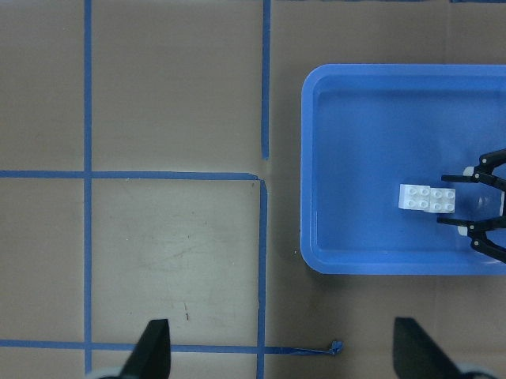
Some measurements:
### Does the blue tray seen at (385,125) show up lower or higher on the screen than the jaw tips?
higher

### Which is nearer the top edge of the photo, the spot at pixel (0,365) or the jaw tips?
the jaw tips

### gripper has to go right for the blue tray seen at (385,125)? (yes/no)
yes

